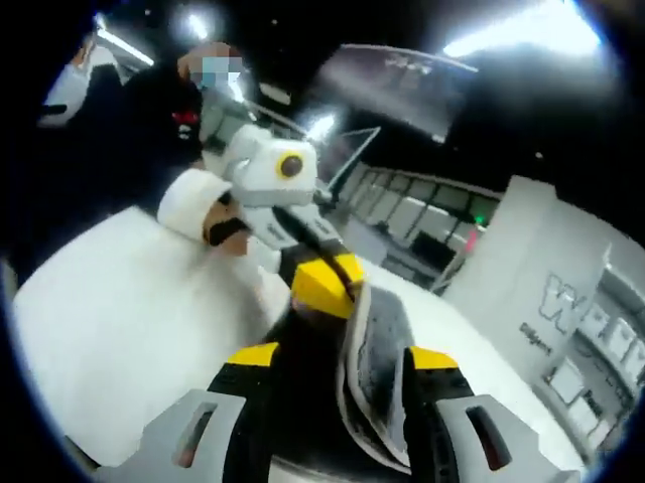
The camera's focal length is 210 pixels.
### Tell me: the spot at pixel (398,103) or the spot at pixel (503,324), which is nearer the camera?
The spot at pixel (398,103), by the look of it.

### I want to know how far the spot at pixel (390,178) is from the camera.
Maybe 5.619 m.

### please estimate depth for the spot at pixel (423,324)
Estimated at 0.473 m.

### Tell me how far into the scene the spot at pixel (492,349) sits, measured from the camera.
Estimated at 0.643 m.

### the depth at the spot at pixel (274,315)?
About 0.224 m from the camera.

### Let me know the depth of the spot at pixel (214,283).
Depth: 0.205 m.

